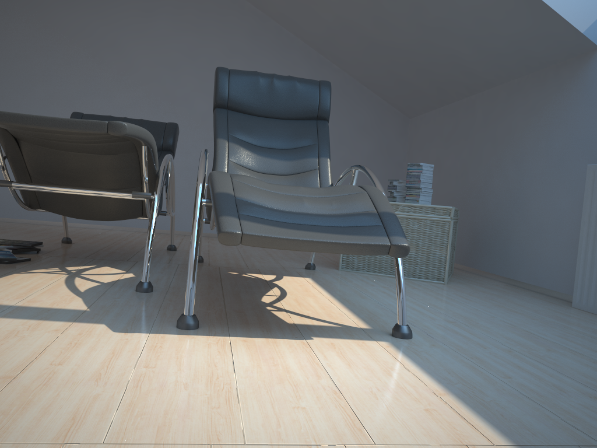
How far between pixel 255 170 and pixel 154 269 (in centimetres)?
81

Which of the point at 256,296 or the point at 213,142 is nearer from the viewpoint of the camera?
the point at 256,296

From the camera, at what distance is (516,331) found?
2128 mm

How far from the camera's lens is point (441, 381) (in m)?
1.40

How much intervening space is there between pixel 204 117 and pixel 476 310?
12.5 feet

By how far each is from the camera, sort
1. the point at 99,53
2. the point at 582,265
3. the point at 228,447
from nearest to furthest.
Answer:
the point at 228,447 → the point at 582,265 → the point at 99,53

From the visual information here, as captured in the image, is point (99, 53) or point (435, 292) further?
point (99, 53)

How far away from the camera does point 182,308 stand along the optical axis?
2.01 metres

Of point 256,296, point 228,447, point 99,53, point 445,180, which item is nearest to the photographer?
point 228,447

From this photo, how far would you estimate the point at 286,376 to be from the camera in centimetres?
134

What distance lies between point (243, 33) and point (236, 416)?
199 inches

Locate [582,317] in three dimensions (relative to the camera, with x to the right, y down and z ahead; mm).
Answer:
(1423, 470, 2594)

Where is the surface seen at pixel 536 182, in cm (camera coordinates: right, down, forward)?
(161, -28, 350)

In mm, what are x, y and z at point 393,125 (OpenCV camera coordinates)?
(1075, -1114, 5829)

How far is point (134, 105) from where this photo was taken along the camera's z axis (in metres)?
5.34

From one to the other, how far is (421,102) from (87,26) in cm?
347

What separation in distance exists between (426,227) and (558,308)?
944 millimetres

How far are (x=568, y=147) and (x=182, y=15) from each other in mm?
3981

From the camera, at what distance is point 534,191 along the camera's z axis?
3511 millimetres

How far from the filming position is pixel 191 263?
1.79m

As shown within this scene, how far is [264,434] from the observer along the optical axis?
3.26 ft

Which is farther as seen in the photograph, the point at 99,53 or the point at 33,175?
the point at 99,53

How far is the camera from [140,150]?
2.45 metres
